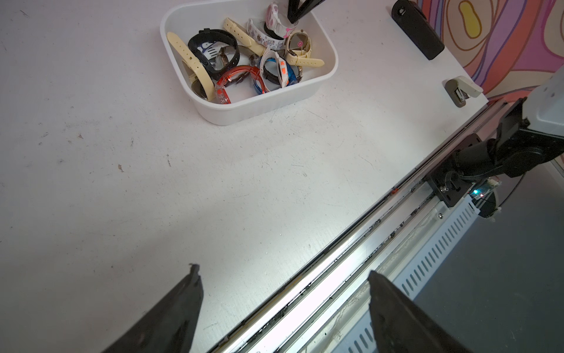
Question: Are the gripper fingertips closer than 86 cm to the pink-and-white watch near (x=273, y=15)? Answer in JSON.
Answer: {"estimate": true}

